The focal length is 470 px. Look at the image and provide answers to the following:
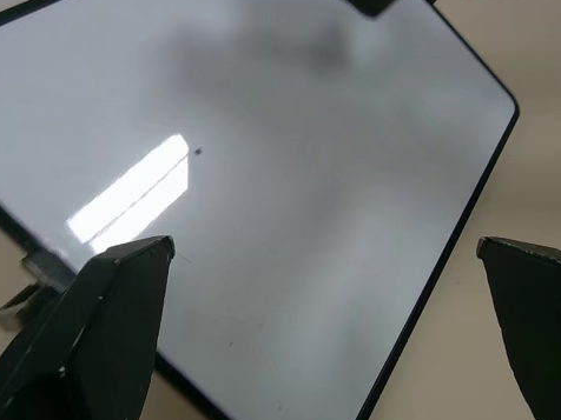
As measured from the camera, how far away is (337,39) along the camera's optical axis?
25.0 cm

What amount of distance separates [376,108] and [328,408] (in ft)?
0.495

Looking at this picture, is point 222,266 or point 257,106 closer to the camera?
point 222,266

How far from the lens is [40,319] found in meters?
0.067

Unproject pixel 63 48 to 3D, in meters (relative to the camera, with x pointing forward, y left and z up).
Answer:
(0.176, 0.082, 0.061)

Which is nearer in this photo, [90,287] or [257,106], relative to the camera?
[90,287]

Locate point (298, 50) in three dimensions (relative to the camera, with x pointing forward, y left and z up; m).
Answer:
(0.233, -0.009, 0.080)

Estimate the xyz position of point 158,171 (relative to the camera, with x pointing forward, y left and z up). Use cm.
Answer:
(17.6, 4.6, 1.5)

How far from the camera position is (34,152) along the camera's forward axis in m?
0.158

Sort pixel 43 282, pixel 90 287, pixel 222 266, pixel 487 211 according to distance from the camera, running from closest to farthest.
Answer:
pixel 90 287, pixel 43 282, pixel 222 266, pixel 487 211

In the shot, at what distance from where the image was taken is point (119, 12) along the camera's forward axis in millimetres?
194

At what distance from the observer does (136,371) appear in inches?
3.15

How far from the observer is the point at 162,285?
10.0 centimetres

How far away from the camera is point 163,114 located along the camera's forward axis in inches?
7.30

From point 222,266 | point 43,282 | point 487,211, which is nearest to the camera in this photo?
point 43,282

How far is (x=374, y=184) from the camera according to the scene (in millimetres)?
225

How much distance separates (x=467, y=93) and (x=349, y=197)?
135 millimetres

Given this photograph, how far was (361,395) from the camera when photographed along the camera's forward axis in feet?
0.592

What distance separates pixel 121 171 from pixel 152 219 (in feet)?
0.069

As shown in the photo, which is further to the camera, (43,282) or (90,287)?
(43,282)

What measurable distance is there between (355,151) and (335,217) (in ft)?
0.130

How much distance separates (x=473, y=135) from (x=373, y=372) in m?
0.164

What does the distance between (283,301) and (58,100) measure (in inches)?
4.37
